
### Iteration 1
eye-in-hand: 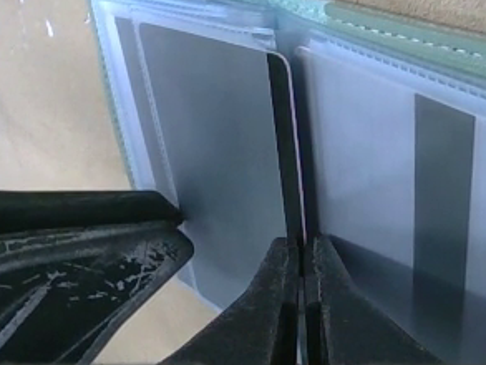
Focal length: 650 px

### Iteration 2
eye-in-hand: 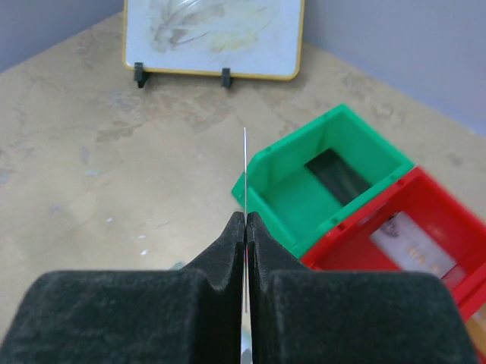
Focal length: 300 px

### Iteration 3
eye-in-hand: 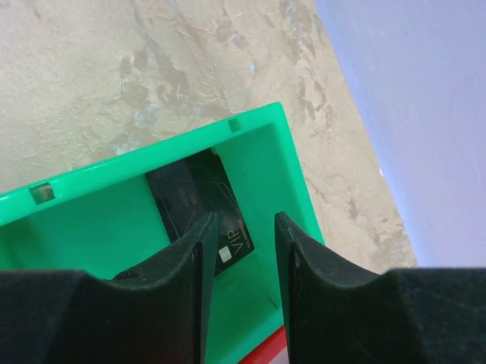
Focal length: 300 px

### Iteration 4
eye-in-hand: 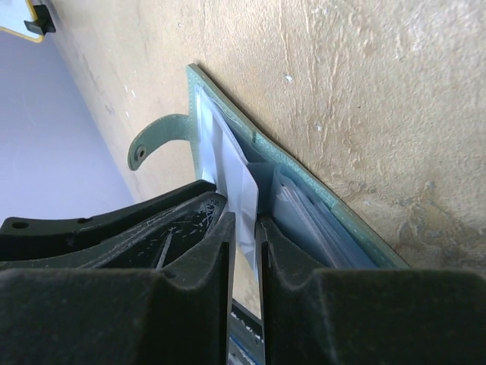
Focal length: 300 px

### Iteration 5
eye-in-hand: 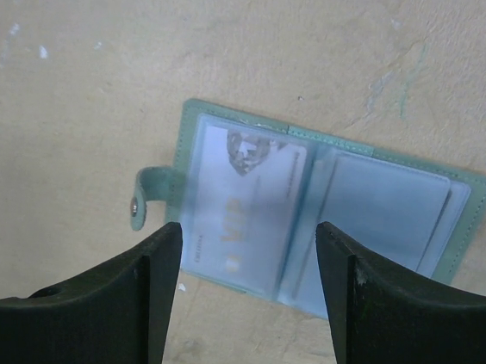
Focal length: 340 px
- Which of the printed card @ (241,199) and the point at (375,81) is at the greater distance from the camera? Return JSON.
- {"value": "printed card @ (241,199)"}
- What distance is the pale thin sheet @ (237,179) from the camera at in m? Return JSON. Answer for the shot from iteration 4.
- {"value_m": 0.148}
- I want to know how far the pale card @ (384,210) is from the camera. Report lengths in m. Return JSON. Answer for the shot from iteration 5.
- {"value_m": 0.162}
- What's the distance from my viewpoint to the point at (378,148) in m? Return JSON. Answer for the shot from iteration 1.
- {"value_m": 0.120}
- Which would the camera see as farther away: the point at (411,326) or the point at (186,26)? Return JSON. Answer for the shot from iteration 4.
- {"value": "point at (186,26)"}
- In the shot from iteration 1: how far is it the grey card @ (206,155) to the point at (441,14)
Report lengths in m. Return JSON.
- {"value_m": 0.074}
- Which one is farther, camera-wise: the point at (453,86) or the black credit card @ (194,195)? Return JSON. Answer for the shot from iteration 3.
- {"value": "point at (453,86)"}
